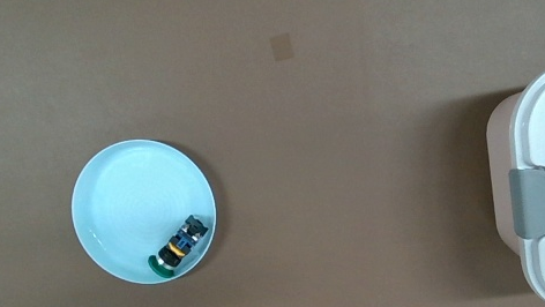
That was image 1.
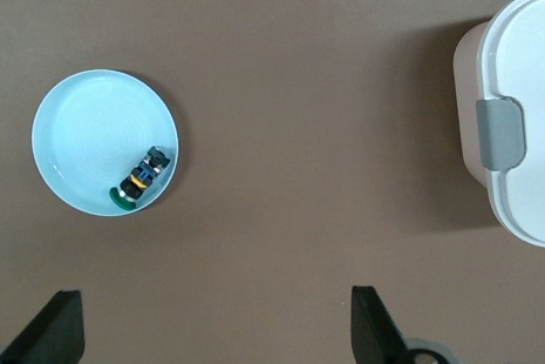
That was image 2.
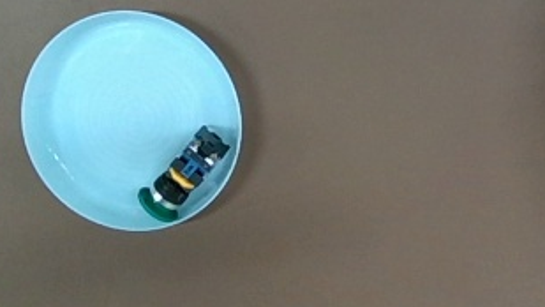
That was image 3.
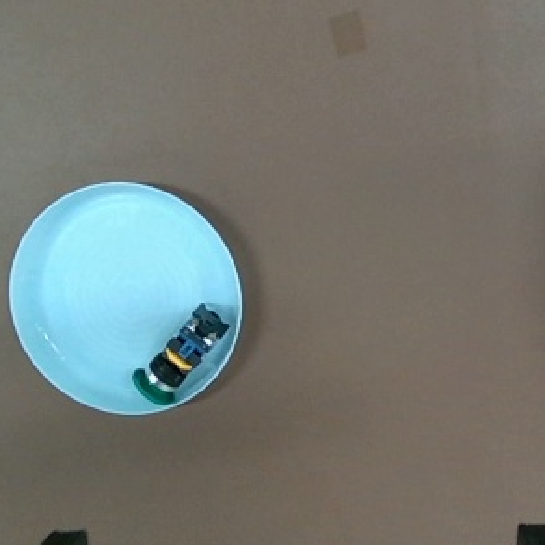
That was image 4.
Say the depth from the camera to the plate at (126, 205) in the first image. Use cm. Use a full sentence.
From the look of it, the plate at (126, 205) in the first image is 57.8 cm from the camera.
